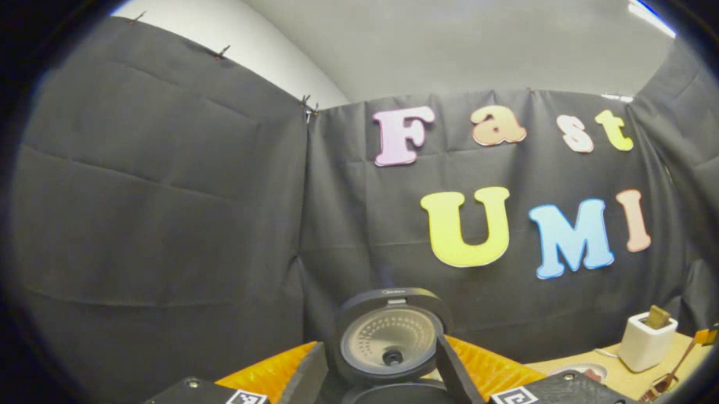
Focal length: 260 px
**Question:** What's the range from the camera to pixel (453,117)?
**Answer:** 110.9 centimetres.

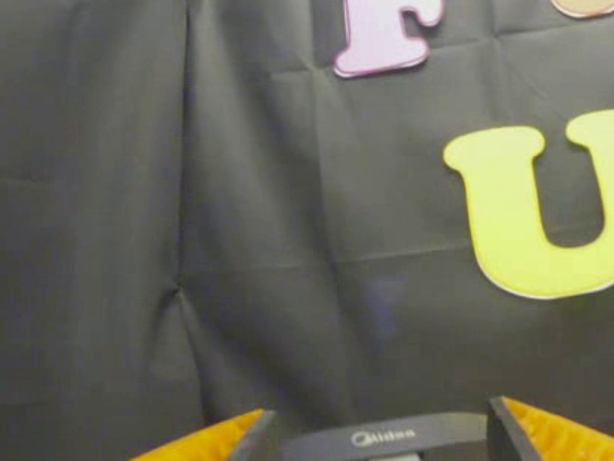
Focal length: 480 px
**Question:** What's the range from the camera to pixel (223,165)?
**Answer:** 93.8 centimetres.

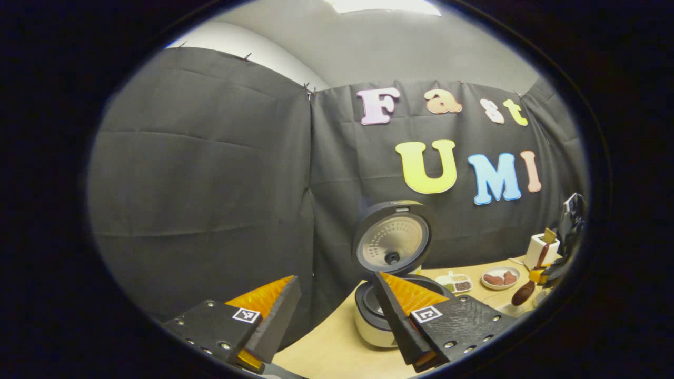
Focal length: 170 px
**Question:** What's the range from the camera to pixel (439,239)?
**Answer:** 77.6 centimetres.

